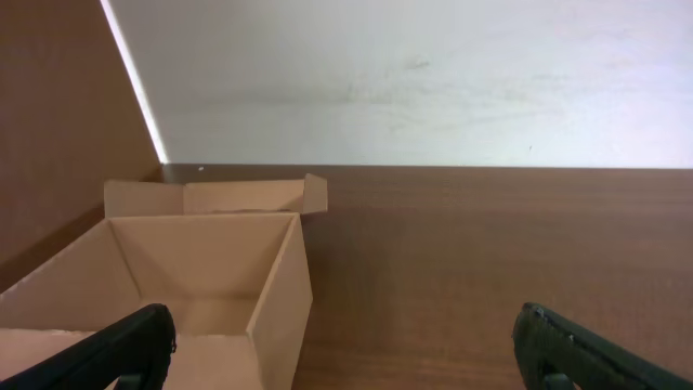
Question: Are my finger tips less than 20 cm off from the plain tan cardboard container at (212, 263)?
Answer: No

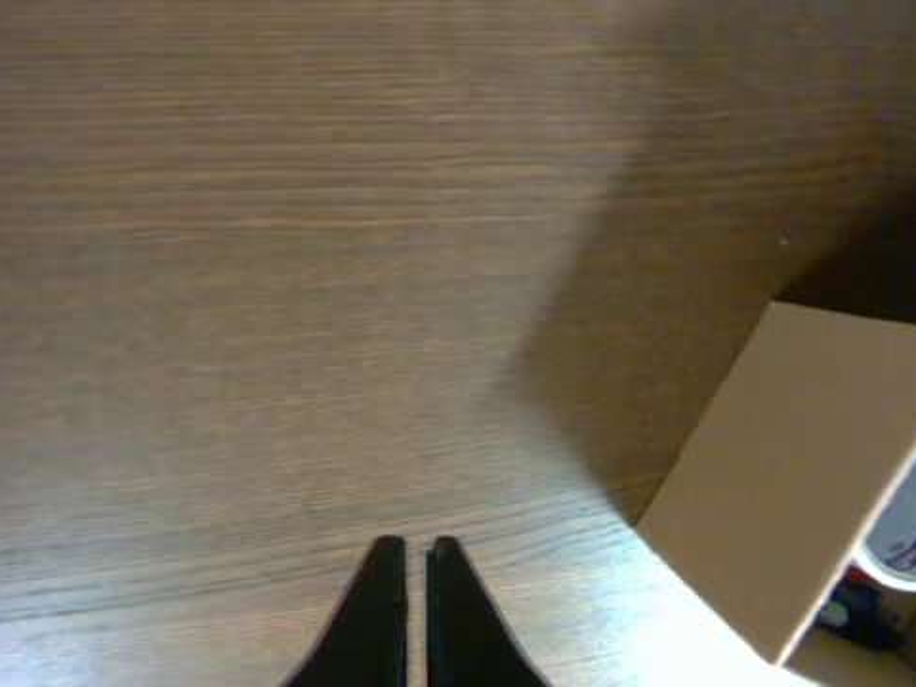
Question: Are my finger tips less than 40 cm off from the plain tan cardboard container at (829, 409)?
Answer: Yes

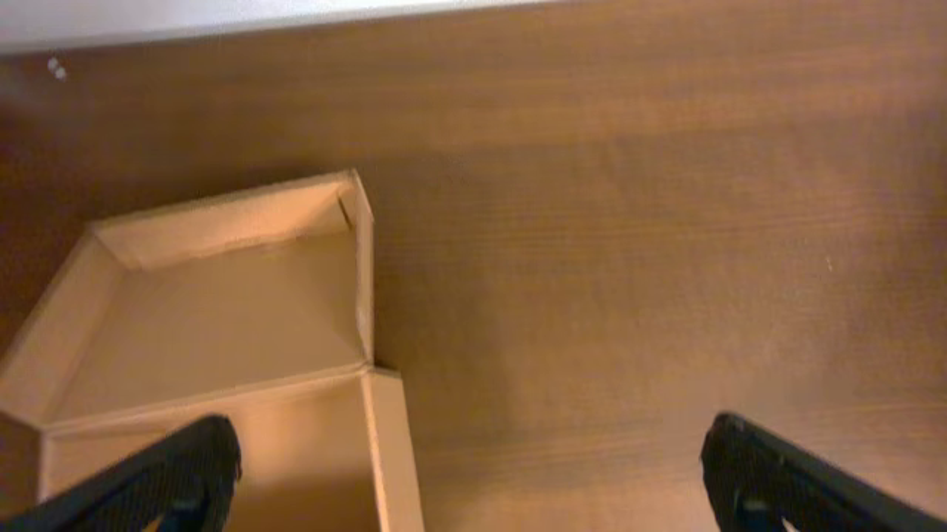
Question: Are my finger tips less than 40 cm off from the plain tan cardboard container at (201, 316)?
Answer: Yes

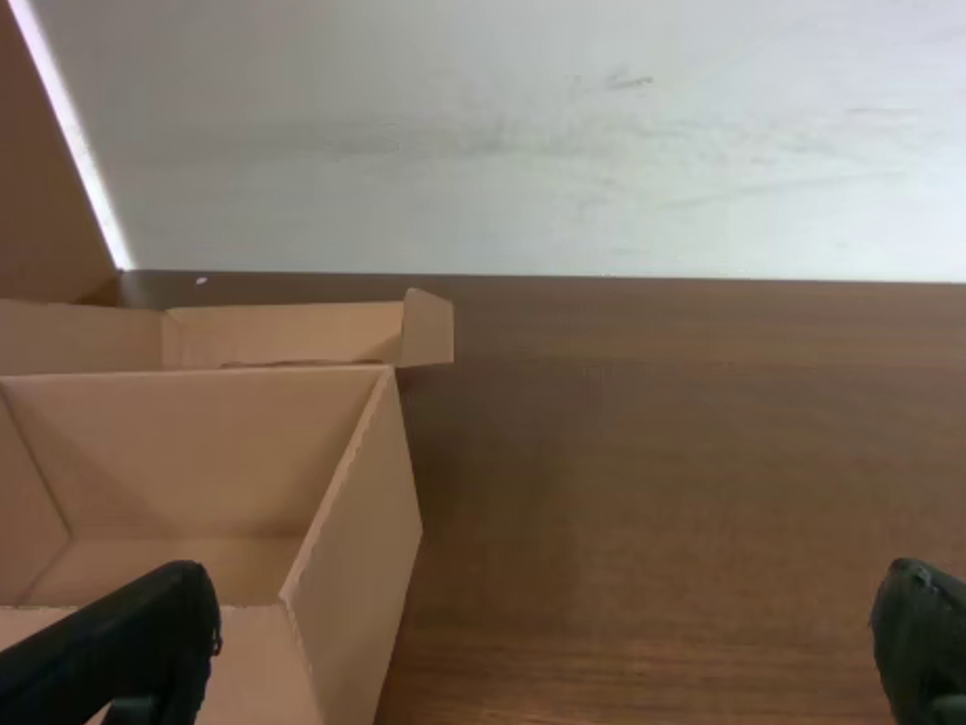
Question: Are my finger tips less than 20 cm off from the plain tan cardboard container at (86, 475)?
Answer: No

